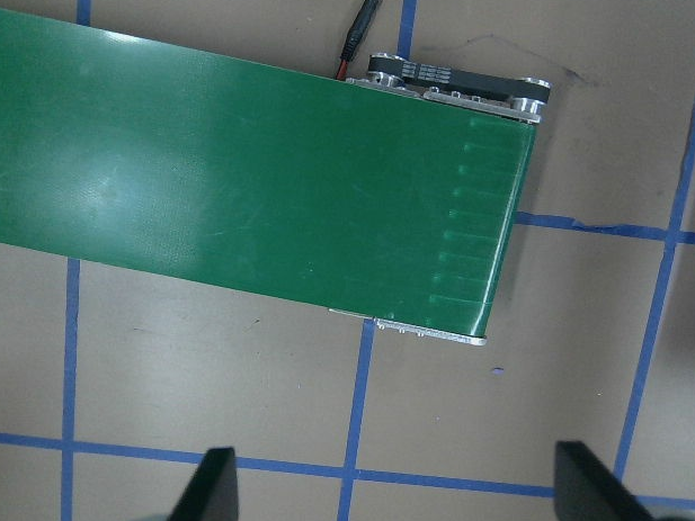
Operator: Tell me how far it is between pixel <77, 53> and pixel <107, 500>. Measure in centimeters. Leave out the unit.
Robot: 37.3
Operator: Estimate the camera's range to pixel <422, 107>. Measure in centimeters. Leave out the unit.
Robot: 33.9
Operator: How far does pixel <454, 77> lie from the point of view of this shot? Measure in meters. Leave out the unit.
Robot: 0.346
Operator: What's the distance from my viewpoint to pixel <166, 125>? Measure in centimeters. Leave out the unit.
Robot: 34.3
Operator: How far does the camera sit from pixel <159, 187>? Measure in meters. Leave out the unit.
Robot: 0.349
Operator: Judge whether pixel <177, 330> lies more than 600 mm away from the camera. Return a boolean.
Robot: False
